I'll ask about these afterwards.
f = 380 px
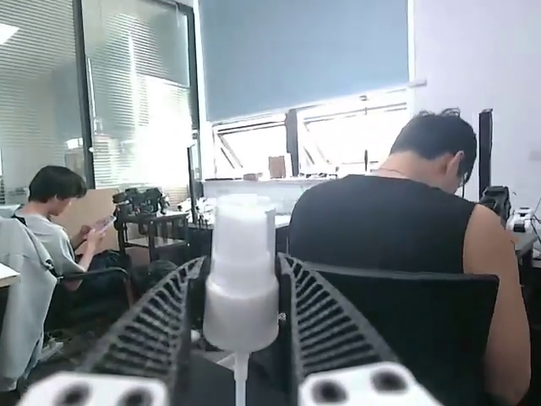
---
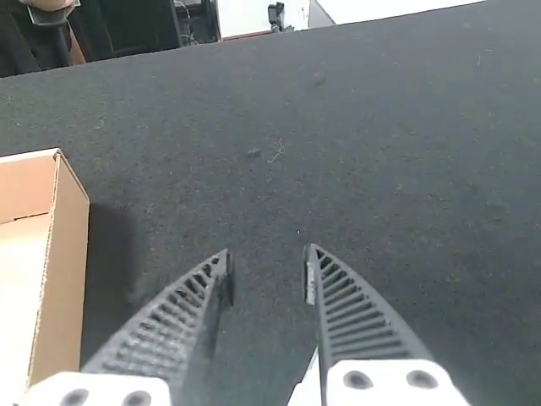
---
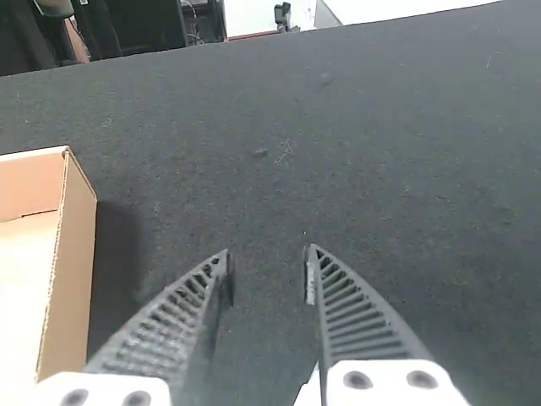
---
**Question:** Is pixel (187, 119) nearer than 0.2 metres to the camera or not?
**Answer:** no

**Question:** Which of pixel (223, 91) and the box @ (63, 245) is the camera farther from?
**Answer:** pixel (223, 91)

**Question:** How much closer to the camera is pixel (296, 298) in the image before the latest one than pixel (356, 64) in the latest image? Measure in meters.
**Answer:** 0.13 metres

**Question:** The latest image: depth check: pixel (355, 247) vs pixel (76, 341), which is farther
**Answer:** pixel (355, 247)

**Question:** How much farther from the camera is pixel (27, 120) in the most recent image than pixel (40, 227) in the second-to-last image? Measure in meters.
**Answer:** 0.07 metres

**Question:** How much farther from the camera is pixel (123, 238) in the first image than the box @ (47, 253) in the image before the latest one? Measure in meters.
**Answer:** 1.92 metres

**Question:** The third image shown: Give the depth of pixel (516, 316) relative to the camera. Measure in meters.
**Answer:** approximately 0.21 metres

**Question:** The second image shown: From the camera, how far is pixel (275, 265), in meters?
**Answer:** approximately 0.24 metres

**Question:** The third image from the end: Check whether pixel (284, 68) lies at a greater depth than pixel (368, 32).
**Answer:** yes

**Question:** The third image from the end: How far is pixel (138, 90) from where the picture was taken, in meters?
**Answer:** approximately 2.86 metres

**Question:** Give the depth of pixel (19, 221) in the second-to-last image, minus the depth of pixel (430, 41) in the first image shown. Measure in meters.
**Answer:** -1.71 metres

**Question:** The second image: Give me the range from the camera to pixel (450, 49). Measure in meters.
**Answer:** approximately 0.36 metres

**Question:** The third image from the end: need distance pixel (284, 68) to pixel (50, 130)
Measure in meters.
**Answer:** approximately 1.59 metres

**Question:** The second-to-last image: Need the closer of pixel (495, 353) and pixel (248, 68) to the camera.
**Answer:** pixel (495, 353)

